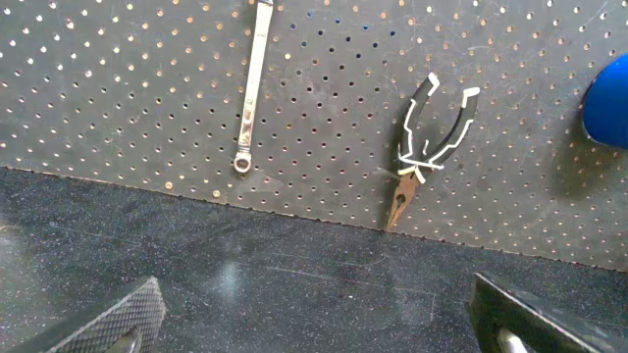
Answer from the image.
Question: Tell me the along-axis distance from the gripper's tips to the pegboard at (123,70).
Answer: approximately 22.9cm

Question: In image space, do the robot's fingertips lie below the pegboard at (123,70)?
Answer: yes

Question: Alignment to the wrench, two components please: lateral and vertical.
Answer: 5.0cm left, then 7.7cm up

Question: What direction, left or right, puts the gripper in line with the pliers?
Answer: right

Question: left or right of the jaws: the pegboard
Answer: left

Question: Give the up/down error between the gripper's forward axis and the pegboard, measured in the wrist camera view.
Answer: 3.2cm up

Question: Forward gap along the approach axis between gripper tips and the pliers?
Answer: approximately 24.5cm

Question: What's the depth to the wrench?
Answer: approximately 27.0cm

